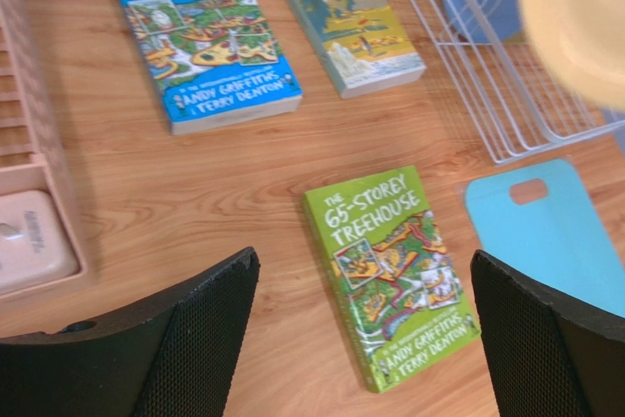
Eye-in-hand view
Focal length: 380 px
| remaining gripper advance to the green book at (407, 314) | 7.8 cm |
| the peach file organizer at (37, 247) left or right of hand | left |
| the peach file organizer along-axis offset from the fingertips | 4.8 cm |
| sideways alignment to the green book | right 4.2 cm |
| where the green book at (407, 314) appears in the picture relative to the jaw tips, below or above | below |
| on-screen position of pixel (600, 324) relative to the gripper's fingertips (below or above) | below |
